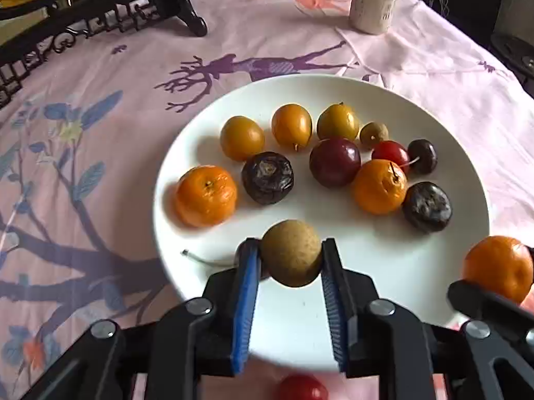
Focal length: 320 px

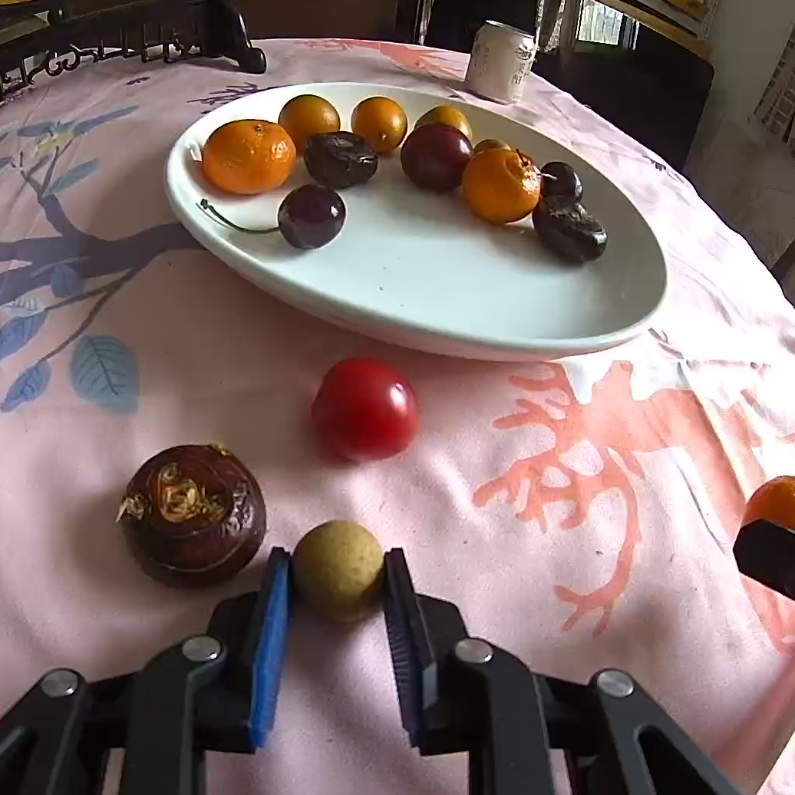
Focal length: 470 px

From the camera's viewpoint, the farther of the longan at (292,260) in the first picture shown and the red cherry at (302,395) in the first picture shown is the red cherry.
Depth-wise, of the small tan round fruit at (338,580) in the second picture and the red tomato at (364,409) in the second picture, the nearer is the small tan round fruit.
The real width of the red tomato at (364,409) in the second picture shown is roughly 3 cm.
